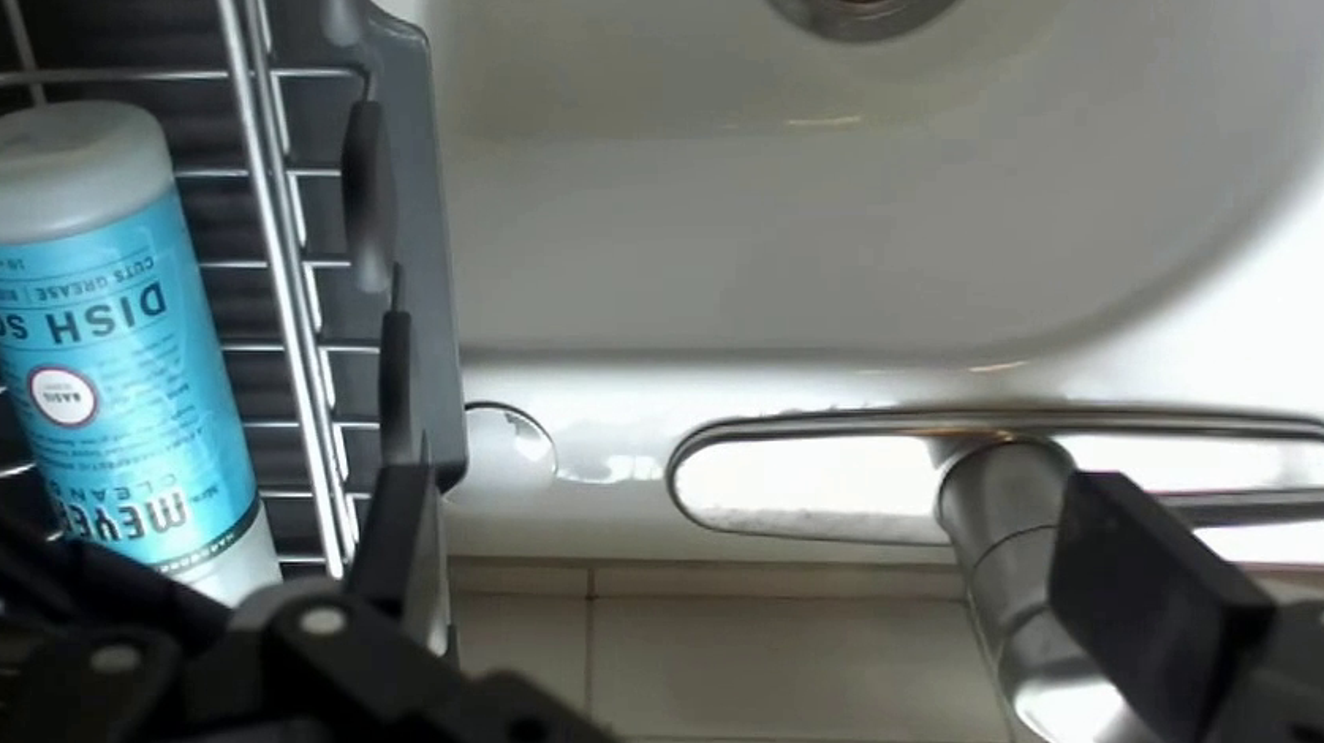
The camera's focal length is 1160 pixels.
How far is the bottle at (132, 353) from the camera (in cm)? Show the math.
True span ~ 5.9 cm
Edge pixels: (8, 387), (216, 331)
Apparent span = sqrt((216 - 8)**2 + (387 - 331)**2) = 215 px
Depth = focal length * true span / apparent span = 1160 * 5.9 / 215 = 31.8 cm
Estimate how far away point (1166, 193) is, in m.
0.43
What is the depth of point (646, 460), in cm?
45.8
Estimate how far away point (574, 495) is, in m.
0.47
